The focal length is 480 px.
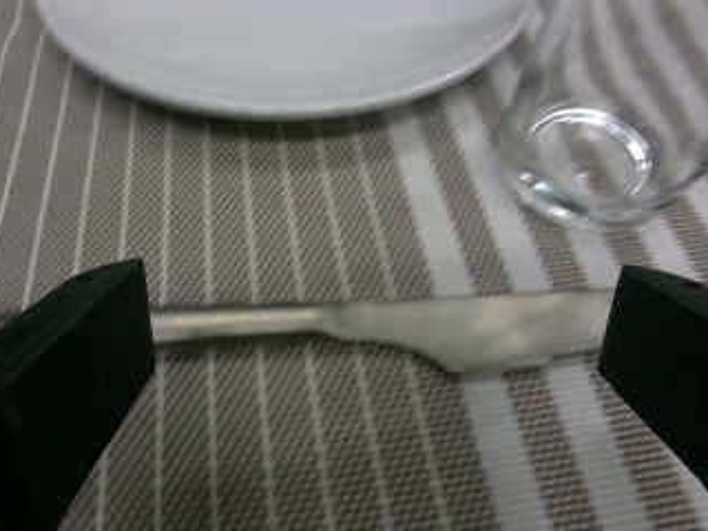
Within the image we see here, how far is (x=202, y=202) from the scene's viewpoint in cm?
14.5

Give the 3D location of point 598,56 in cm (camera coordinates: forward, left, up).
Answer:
(11.2, -5.6, 4.8)

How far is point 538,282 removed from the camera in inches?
5.46

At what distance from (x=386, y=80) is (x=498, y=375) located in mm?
103

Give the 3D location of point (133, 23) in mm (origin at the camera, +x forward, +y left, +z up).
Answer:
(183, 87, 96)

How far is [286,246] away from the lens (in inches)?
5.49

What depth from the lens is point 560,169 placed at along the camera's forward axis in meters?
0.137

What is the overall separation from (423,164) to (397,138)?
0.014m

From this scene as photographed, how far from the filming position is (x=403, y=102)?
0.565 ft

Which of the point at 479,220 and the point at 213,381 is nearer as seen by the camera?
the point at 213,381

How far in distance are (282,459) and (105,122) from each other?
4.98 inches

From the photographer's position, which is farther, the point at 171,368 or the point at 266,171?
the point at 266,171

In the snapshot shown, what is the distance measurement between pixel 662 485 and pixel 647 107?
0.088m

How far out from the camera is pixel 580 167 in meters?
0.133

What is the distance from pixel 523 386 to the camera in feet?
0.405

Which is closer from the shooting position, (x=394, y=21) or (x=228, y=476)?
(x=228, y=476)

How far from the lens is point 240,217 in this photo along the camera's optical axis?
144 mm

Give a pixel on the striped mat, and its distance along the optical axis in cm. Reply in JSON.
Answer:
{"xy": [251, 209], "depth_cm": 14.5}
